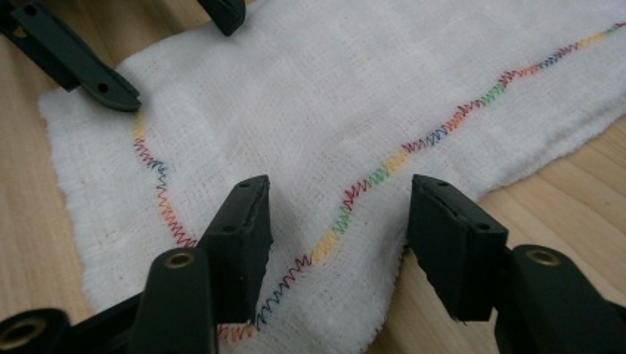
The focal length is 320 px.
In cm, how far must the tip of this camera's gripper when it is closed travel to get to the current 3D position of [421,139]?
4.0

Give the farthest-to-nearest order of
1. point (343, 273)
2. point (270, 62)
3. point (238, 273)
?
point (270, 62) → point (343, 273) → point (238, 273)

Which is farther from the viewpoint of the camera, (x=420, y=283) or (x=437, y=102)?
(x=437, y=102)

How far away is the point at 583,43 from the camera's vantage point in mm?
147

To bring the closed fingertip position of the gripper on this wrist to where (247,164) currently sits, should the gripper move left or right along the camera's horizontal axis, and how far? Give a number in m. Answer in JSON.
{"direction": "left", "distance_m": 0.030}

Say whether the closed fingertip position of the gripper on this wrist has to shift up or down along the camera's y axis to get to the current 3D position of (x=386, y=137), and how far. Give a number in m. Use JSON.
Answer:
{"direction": "up", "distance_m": 0.022}

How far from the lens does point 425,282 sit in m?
0.103

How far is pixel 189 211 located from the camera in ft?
0.319

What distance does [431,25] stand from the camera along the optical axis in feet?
0.493

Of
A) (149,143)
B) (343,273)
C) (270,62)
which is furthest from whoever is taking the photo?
(270,62)

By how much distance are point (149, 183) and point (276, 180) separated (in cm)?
4.0

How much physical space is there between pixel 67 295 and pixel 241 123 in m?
0.082

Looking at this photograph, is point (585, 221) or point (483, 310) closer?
point (483, 310)

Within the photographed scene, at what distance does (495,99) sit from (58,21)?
0.548 feet

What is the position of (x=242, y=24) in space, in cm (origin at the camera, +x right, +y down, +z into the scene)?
(-3.2, -7.2, 15.0)

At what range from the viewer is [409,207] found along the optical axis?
9.1 cm

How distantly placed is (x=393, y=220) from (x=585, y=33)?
143mm

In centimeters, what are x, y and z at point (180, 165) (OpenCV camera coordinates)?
(-4.2, -0.4, 10.4)

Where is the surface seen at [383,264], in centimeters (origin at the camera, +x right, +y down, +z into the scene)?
(2.0, 2.5, 9.1)

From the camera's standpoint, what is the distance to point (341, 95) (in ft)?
0.401

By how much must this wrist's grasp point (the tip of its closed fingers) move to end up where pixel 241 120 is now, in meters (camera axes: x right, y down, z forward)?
(-0.037, -0.031, 0.014)

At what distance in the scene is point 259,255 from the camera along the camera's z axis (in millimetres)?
76

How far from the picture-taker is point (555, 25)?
152 mm

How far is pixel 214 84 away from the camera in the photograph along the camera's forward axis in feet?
0.446

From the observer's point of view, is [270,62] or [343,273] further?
[270,62]

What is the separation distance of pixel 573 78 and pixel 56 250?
21.6 centimetres

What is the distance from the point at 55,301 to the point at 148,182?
49 mm
